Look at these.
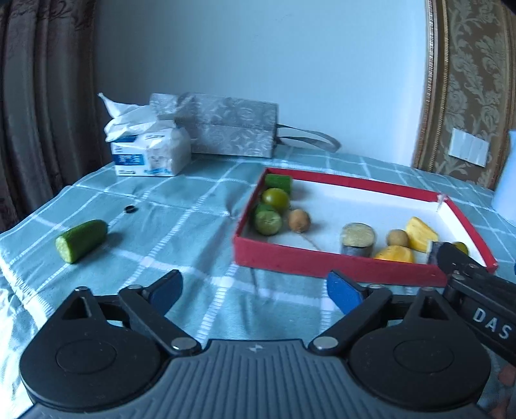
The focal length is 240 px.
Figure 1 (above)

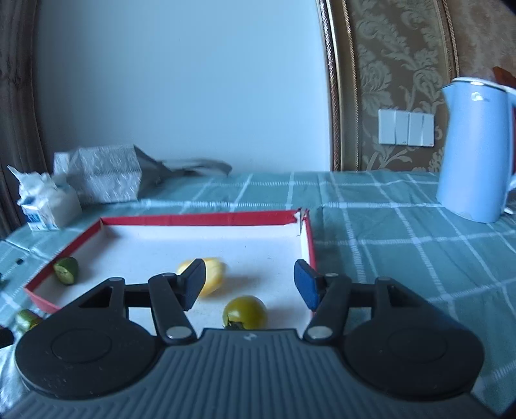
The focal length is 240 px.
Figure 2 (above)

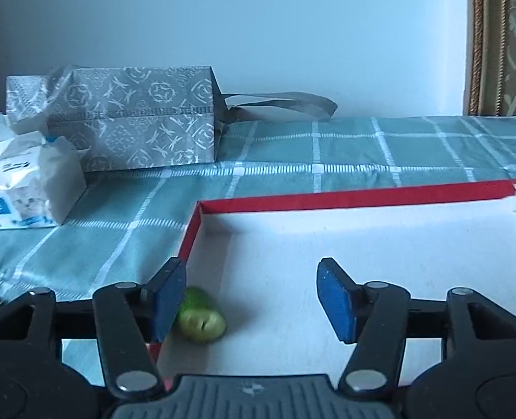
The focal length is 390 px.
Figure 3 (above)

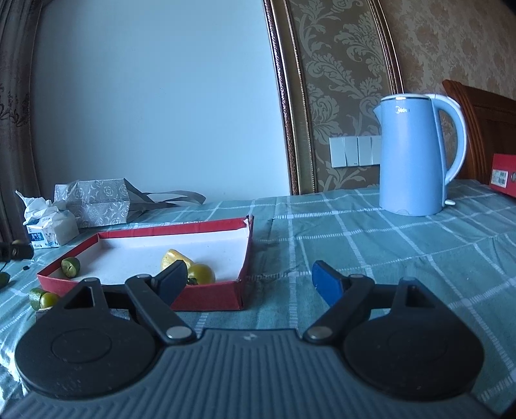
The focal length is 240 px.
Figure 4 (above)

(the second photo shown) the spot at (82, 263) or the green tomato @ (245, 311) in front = the green tomato @ (245, 311)
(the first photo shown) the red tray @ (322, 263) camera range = 20.0 cm
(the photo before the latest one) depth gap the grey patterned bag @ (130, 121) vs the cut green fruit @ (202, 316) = 21.8 cm
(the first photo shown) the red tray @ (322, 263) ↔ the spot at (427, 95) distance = 64.8 cm
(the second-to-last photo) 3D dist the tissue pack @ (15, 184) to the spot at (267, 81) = 50.9 cm
